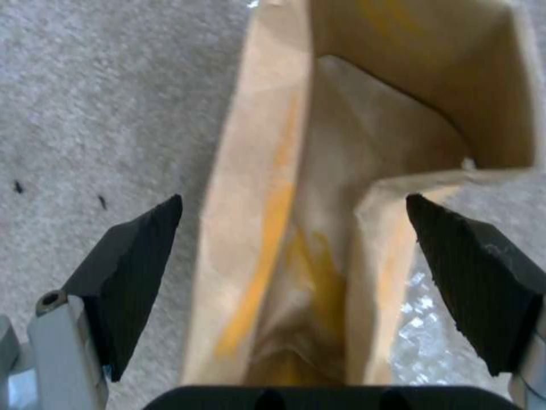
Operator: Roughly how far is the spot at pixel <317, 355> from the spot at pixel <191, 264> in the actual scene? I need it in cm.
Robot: It comes to 9.0 cm.
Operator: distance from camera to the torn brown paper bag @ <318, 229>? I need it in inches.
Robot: I'd say 6.6 in.
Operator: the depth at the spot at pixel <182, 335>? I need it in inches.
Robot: Estimated at 7.0 in.
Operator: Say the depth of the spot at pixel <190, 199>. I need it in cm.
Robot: Depth: 16.4 cm.
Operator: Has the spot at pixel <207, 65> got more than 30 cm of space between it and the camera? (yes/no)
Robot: no
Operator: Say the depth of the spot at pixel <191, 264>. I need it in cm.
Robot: The camera is 17.0 cm from the spot at pixel <191, 264>.
